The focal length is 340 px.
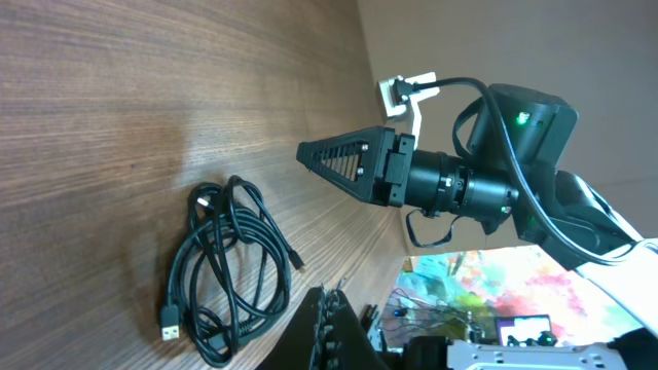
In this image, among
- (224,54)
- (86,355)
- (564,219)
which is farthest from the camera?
(224,54)

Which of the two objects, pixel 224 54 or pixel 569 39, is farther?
pixel 569 39

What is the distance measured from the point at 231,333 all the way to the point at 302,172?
0.277 m

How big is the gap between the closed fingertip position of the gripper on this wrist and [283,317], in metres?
0.343

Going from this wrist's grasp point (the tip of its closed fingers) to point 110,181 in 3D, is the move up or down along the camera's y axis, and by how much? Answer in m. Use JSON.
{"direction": "up", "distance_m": 0.037}

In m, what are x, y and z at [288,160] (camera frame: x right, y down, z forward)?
(-0.058, -0.036, 0.472)

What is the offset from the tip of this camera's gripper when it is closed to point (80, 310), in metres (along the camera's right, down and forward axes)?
(-0.161, 0.048, 0.119)

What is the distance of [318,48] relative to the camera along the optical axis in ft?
2.052

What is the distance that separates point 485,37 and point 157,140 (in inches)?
32.99

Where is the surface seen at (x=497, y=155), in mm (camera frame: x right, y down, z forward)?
(143, -26, 284)

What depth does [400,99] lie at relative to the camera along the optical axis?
31.6 centimetres

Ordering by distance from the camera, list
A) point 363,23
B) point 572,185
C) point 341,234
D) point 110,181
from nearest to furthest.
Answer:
point 110,181 → point 572,185 → point 341,234 → point 363,23

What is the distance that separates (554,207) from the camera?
0.280 meters

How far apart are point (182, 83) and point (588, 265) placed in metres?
0.412

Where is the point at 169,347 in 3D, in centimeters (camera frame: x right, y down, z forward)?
(-13.0, 13.1, 26.7)

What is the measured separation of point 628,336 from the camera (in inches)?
15.48

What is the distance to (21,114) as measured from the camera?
7.96 inches

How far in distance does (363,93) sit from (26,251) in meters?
0.748

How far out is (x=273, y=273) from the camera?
40.6 centimetres

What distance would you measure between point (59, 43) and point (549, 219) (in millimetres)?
389

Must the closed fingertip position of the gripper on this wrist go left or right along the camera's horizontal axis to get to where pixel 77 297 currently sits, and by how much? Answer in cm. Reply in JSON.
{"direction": "left", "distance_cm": 16.3}

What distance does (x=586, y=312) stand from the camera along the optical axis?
206.8 centimetres

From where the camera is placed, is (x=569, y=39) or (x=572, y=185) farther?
(x=569, y=39)

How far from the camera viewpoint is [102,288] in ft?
0.750

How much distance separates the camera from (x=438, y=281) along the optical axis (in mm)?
2337

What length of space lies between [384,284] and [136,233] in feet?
2.000

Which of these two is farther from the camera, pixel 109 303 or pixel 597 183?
pixel 597 183
